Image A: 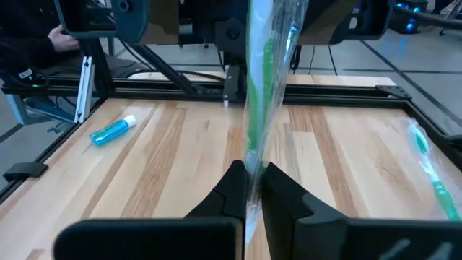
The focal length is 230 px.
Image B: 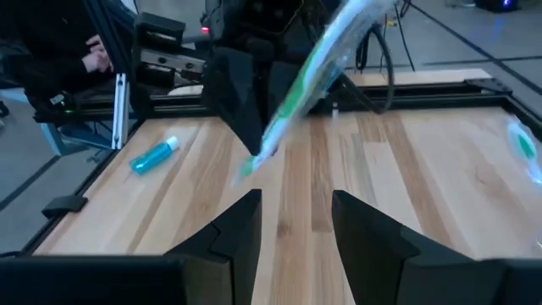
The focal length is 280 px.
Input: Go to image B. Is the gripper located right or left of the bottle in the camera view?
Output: right
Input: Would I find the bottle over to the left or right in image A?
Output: left
